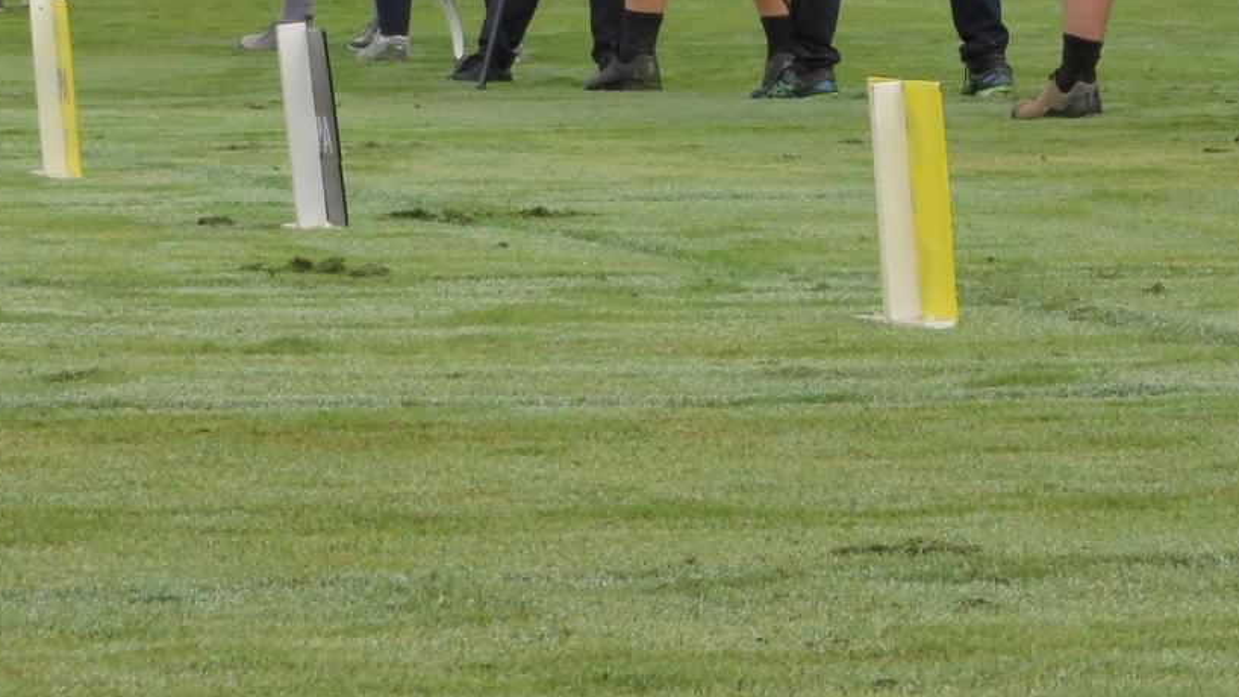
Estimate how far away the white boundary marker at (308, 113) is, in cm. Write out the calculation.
Opposite edges: (301, 23), (321, 228)
True size across the view ≈ 37.6 cm
Size in the image = √((321 − 301)² + (228 − 23)²) = 206 px
Focal length ≈ 8030 px
Distance from the camera = focal length × true size / size in the image = 8030 × 37.6 / 206 = 1465.7 cm
